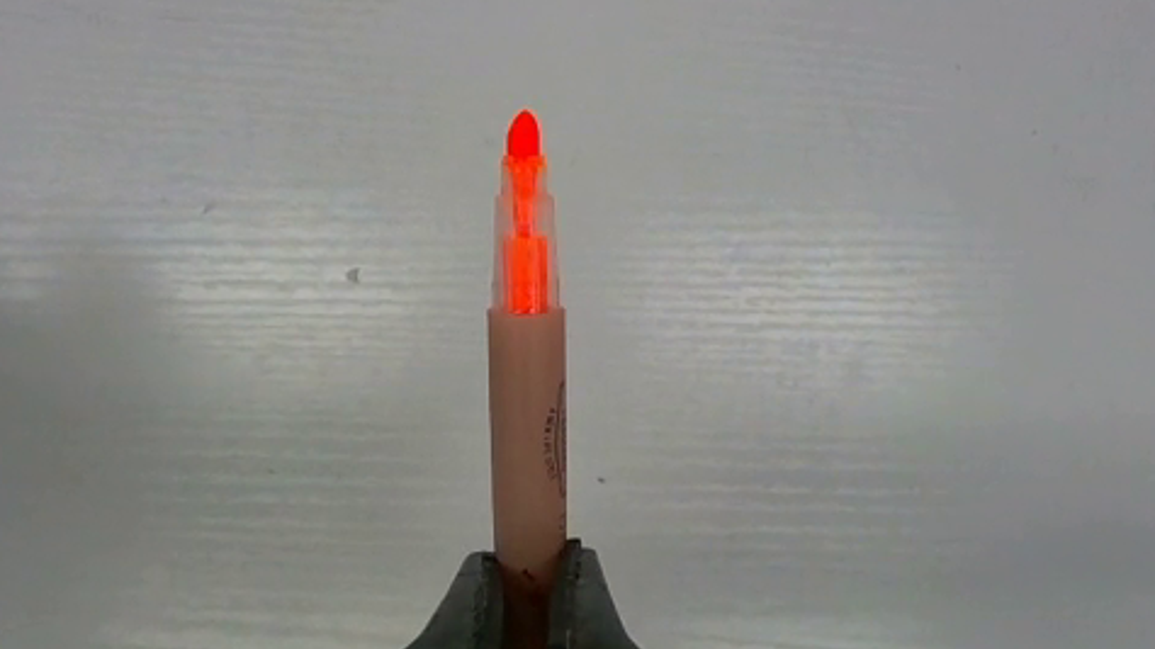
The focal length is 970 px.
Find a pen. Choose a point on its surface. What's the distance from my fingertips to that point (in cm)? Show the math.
Where the fingertips would meet: pixel (537, 576), depth ≈ 14.9 cm
Pen: pixel (526, 322), depth ≈ 12.9 cm
Forward = object depth - fingertip depth = 12.9 - 14.9 = -2.0 cm
Right of the fingertips ≈ -0.1 cm
Down from the fingertips ≈ -3.7 cm
Distance = √(forward² + right² + down²) = √((-2.0)² + (-0.1)² + (-3.7)²) = 4.2 cm
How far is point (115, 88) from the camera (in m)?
0.222
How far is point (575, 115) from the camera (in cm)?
22.6
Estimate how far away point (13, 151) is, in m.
0.222
